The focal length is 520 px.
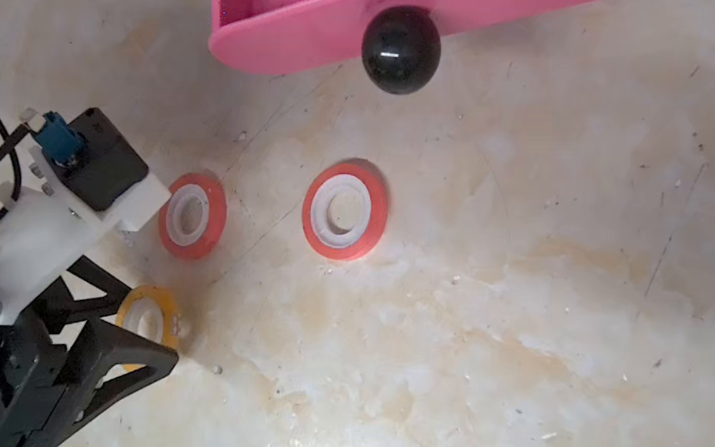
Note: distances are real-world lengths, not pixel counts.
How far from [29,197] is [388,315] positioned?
0.611ft

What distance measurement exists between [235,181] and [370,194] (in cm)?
10.5

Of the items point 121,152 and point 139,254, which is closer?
point 121,152

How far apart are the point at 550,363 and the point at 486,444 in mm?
47

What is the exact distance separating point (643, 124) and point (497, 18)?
0.297 ft

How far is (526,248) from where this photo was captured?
0.254m

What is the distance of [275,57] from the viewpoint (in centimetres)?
23.5

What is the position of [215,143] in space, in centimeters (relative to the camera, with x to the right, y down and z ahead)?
(-9.8, -5.2, 36.2)

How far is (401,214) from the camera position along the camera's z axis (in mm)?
288

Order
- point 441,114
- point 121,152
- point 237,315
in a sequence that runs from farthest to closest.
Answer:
1. point 237,315
2. point 441,114
3. point 121,152

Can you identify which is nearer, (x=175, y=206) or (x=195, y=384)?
(x=195, y=384)

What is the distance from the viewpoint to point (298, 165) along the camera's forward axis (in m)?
0.326

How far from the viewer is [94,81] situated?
439mm

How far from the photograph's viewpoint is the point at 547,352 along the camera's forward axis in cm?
24.0

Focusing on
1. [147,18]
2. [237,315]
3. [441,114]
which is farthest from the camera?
[147,18]

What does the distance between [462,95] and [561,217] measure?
8.2cm

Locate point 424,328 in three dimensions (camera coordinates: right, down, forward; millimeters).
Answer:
(35, 51, 270)

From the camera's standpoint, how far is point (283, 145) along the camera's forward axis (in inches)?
13.17

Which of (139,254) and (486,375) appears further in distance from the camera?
(139,254)

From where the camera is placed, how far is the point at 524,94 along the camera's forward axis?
10.55 inches

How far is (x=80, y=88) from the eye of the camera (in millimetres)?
446

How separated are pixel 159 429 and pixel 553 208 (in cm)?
27.8

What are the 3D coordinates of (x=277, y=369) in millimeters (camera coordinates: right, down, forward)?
(-47, 82, 307)
